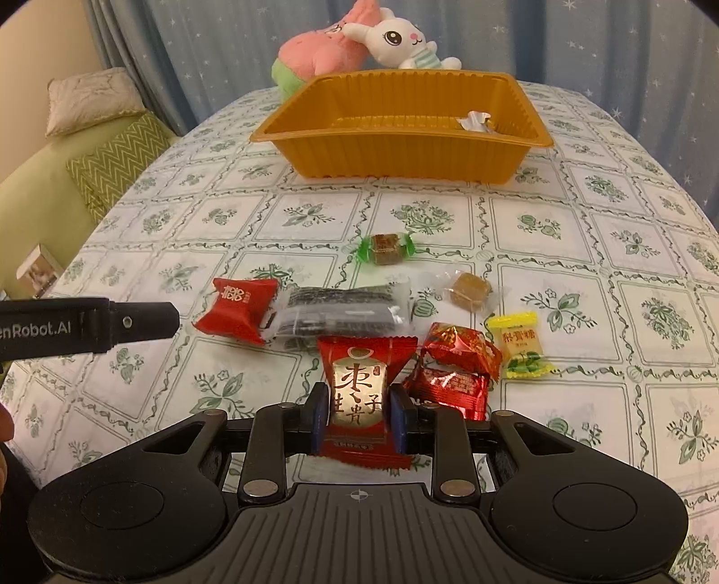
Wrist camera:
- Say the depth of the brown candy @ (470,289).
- roughly 0.20 meters
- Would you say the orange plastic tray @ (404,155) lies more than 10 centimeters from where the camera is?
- yes
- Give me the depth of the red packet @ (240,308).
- roughly 0.20 meters
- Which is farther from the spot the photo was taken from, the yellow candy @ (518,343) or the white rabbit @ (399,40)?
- the white rabbit
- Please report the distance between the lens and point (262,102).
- roughly 0.58 meters
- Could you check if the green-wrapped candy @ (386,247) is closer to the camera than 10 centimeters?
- no
